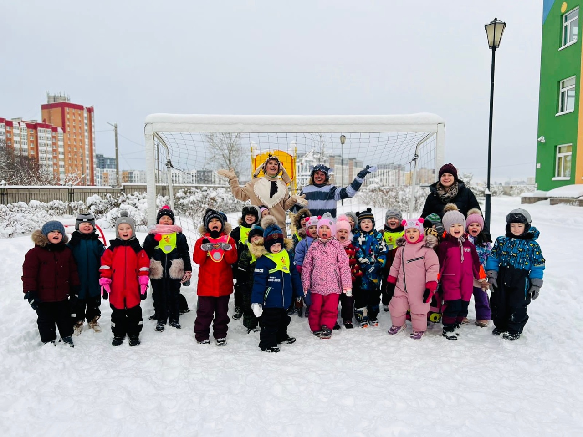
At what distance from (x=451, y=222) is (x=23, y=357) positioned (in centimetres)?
461

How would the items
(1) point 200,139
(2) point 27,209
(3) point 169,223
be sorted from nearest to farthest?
1. (3) point 169,223
2. (1) point 200,139
3. (2) point 27,209

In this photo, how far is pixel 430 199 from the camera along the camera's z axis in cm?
479

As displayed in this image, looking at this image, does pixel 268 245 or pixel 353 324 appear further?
pixel 353 324

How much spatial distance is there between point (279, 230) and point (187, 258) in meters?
1.26

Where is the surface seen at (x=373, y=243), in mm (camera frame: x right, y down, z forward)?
(1020, 315, 4406)

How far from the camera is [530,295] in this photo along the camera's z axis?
12.5 ft

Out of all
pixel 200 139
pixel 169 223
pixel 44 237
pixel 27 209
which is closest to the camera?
pixel 44 237

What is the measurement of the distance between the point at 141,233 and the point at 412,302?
6.95 m

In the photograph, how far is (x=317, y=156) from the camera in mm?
11070

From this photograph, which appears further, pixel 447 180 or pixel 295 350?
pixel 447 180

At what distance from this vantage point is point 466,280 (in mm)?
3975

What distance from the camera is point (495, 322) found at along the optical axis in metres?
4.04

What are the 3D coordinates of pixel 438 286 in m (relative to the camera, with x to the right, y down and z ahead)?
(1.73, 0.80, 4.14)

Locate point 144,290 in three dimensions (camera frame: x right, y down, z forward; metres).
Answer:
(-1.60, 0.78, 3.84)

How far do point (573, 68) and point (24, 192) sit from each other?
72.4 ft

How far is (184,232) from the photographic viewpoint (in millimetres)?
9773

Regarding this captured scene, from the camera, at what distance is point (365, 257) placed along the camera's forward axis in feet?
14.3

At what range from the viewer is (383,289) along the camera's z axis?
15.4 ft

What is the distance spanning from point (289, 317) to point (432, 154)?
13.2 ft

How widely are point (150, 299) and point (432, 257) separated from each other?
370 centimetres

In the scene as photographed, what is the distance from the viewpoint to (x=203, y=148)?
21.5 feet
